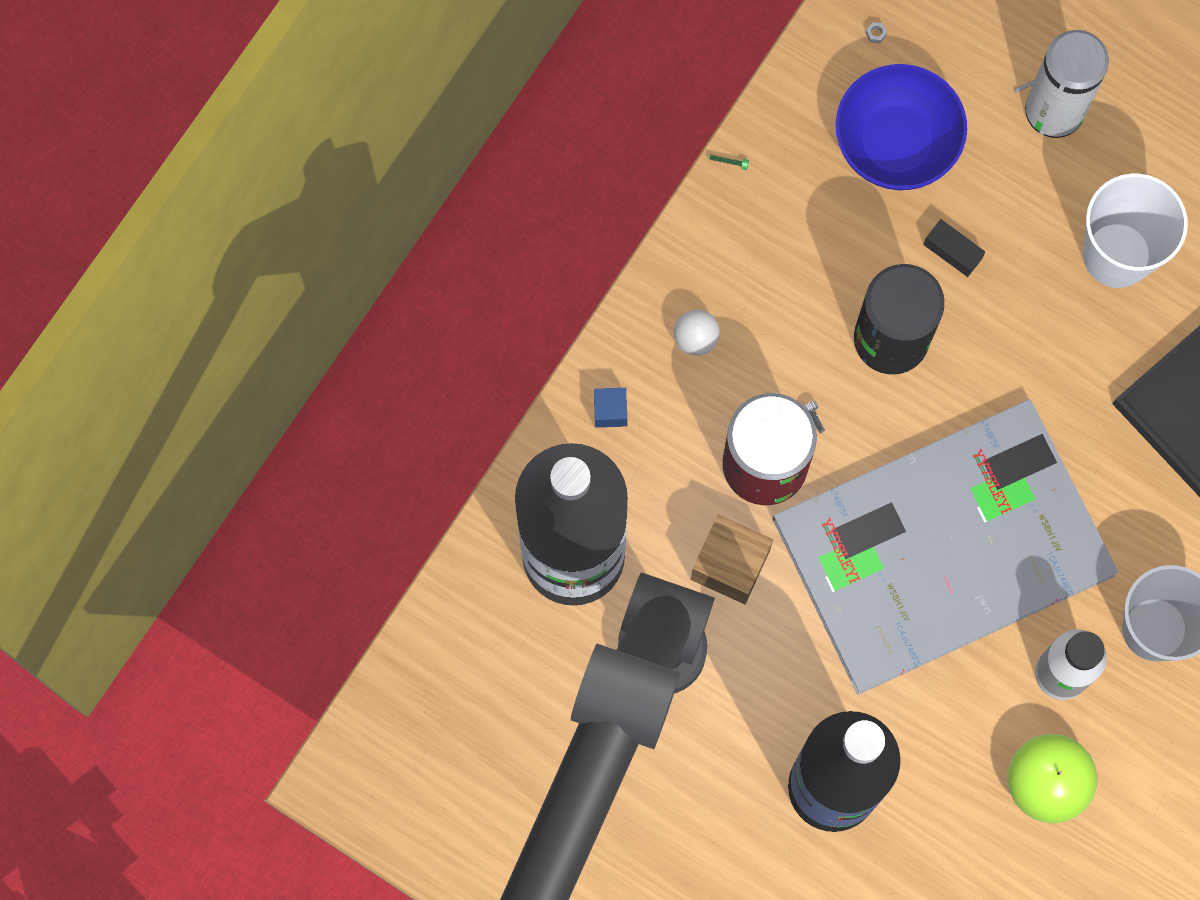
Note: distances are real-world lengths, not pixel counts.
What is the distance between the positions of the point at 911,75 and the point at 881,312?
263 millimetres

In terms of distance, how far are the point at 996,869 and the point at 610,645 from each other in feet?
1.23

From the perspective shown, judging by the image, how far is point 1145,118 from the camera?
2.61m

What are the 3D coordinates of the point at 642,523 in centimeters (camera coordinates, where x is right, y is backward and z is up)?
(3.6, -252.9, -6.3)

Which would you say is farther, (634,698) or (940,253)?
(940,253)

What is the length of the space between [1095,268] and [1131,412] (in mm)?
128

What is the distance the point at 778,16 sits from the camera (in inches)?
131.23

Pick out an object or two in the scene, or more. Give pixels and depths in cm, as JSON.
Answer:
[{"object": "can", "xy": [1066, 83], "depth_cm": 248.0}, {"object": "bottle", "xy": [843, 771], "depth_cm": 224.9}]

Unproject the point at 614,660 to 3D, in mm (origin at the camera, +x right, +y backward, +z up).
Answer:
(10, -2043, -146)

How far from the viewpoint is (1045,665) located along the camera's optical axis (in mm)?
2443

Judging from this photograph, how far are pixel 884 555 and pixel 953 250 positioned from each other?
0.28 meters

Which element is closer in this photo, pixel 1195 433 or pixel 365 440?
pixel 1195 433

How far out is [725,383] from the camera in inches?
100.68

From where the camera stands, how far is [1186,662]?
2.50 metres

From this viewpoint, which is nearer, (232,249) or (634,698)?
(634,698)

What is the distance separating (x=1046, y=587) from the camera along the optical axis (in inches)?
98.34

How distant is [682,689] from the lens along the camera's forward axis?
2.49 m

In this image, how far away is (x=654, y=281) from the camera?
2578mm
